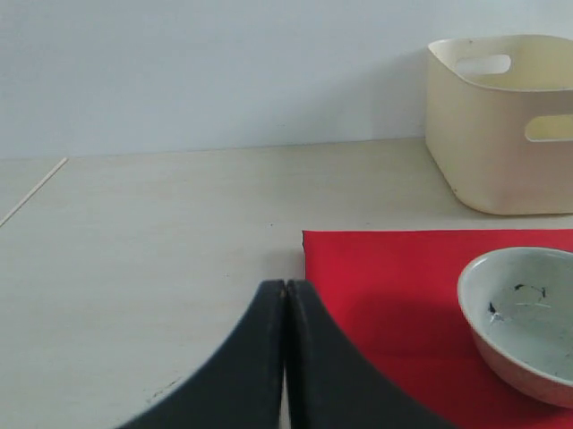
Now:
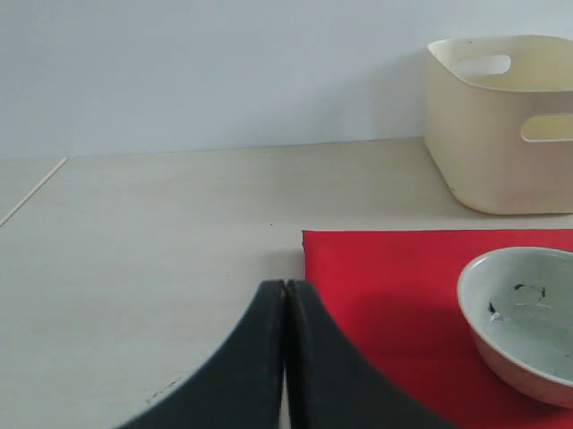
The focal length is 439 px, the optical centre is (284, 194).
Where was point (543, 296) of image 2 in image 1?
[544, 296]
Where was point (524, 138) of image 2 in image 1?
[527, 138]
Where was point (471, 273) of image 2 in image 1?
[471, 273]
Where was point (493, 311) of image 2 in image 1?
[494, 311]
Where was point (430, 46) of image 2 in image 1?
[430, 45]
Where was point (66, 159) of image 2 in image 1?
[67, 159]
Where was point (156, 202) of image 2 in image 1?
[156, 202]
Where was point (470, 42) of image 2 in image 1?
[471, 42]
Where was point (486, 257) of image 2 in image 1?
[487, 258]
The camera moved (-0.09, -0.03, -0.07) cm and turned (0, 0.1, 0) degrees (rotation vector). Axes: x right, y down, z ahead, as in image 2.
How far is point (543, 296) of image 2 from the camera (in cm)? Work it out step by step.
Match in image 1: (544, 296)
Lens distortion: small
Without the rotation = (544, 296) rotated by (0, -0.1, 0) degrees = (543, 296)
Disparity in x = 543 - 543 = 0 px, too small to triangulate
Depth ~ 33.6 cm
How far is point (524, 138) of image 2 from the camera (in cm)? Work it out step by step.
Match in image 1: (527, 138)
Lens distortion: small
Without the rotation = (527, 138) rotated by (0, -0.1, 0) degrees = (526, 138)
Disparity in x = 526 - 524 = 2 px, too small to triangulate
Depth ~ 43.3 cm
